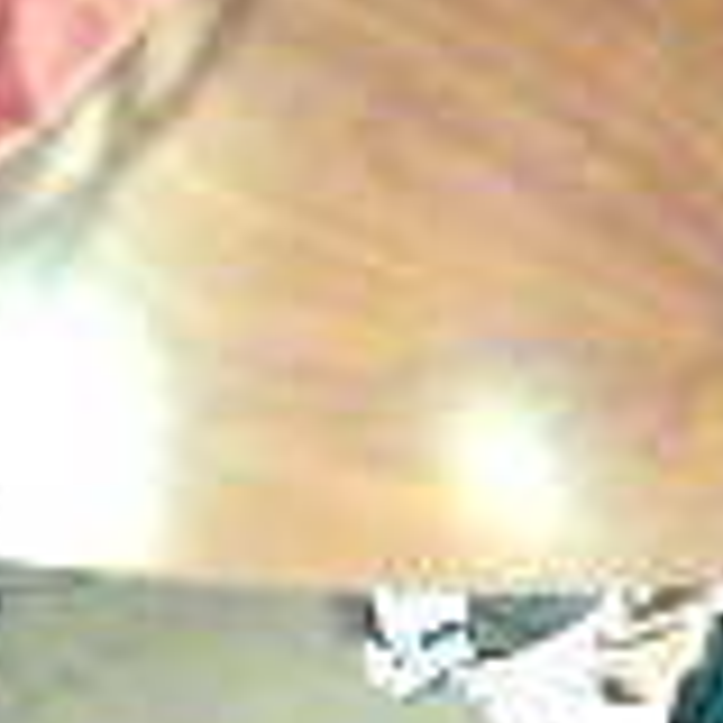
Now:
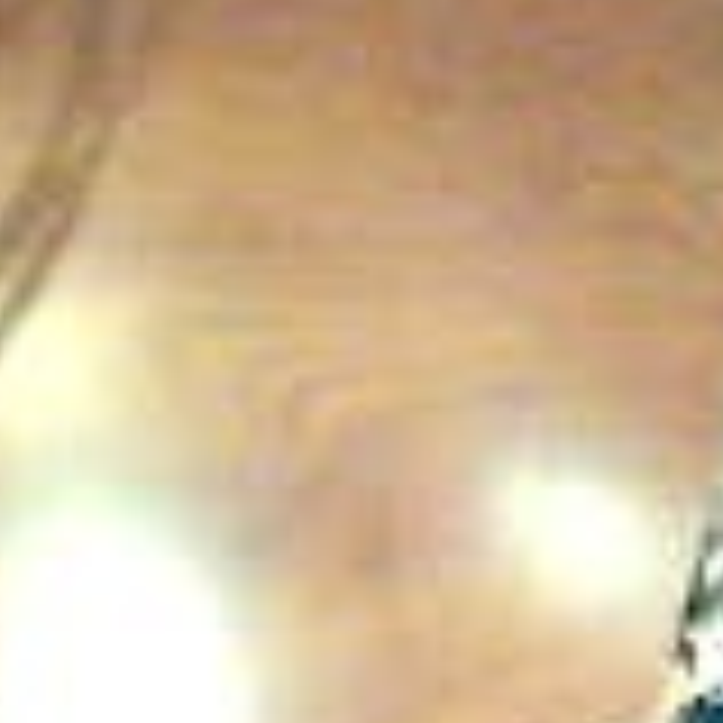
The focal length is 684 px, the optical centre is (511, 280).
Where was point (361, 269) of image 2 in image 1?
out of view
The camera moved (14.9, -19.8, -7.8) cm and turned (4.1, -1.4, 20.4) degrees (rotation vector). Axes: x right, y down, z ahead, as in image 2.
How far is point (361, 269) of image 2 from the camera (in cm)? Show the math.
Same point in image 1: out of view, so can't triangulate
Depth ≈ 24.9 cm
